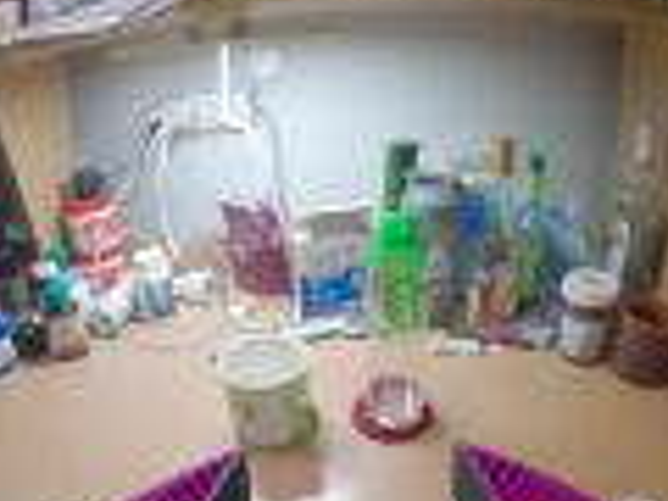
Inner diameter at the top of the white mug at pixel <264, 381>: 89 mm
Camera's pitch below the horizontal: 22 deg
